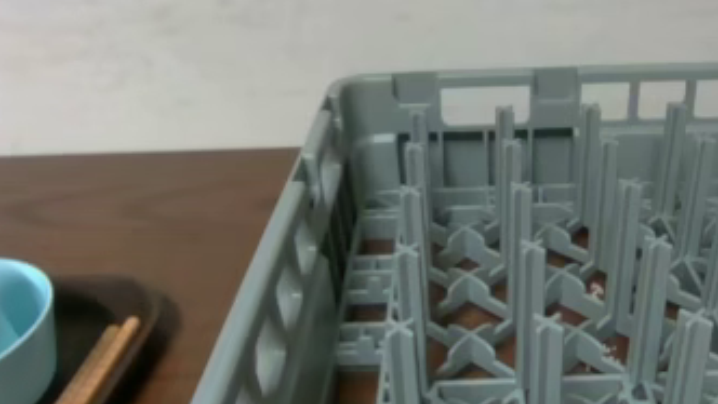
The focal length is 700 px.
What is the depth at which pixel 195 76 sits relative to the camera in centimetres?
61.4

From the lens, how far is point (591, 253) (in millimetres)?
420

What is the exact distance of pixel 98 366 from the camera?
37.3cm

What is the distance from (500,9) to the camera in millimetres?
548

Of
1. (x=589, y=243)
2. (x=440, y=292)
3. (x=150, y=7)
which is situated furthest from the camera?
(x=150, y=7)

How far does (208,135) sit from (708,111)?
40.8 cm

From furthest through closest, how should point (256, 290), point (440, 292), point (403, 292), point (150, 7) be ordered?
point (150, 7)
point (440, 292)
point (403, 292)
point (256, 290)

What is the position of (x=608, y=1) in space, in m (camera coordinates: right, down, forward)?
(0.194, -0.157, 0.531)

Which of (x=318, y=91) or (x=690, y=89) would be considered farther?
(x=318, y=91)

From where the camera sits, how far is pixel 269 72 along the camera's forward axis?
1.974 ft

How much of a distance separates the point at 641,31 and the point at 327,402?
39.2 cm

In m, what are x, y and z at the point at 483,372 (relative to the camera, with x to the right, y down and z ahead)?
(0.061, 0.083, 0.335)

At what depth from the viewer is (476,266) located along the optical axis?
1.388ft

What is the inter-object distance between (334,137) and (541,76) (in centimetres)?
13.8

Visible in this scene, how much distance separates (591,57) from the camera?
55.3cm

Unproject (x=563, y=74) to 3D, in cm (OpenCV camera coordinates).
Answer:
(13.1, -8.2, 44.1)

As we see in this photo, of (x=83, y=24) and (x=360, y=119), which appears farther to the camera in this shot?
(x=83, y=24)

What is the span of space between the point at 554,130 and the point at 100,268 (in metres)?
0.31

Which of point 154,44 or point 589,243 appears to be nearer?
point 589,243

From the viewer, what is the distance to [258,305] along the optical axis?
0.26 metres

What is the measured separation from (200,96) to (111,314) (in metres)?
0.24

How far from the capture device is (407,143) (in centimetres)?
44.2

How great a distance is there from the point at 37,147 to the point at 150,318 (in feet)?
1.01
